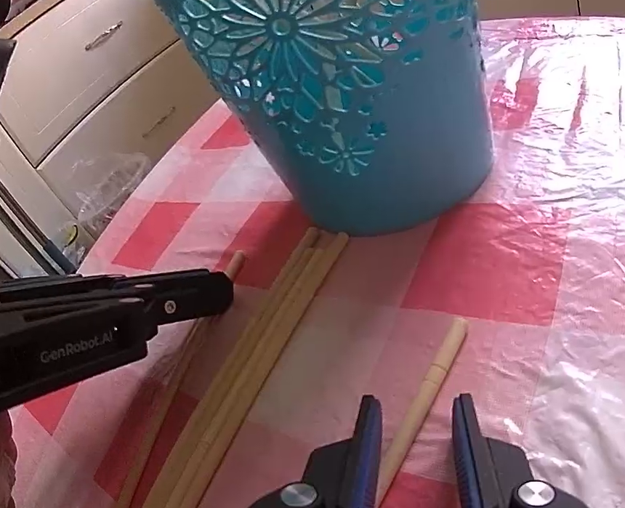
depth to the spot at pixel (525,262) (m)	0.147
nearest to cam (the spot at pixel (613,474)|the spot at pixel (202,46))	spot at pixel (613,474)
closer to camera (the spot at pixel (366,333) vs the spot at pixel (86,216))	spot at pixel (366,333)
